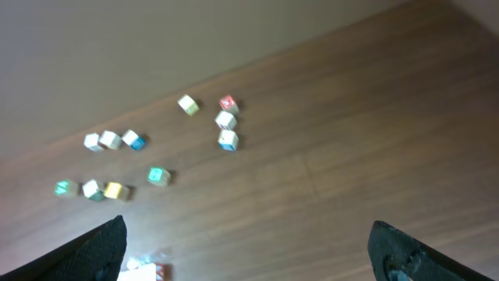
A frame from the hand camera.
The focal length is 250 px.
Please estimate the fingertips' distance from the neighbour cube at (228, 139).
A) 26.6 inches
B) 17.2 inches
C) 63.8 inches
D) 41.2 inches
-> B) 17.2 inches
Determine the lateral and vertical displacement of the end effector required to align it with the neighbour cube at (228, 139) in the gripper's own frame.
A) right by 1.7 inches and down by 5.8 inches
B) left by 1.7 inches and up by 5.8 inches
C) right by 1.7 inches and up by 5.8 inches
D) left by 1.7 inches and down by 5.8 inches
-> D) left by 1.7 inches and down by 5.8 inches
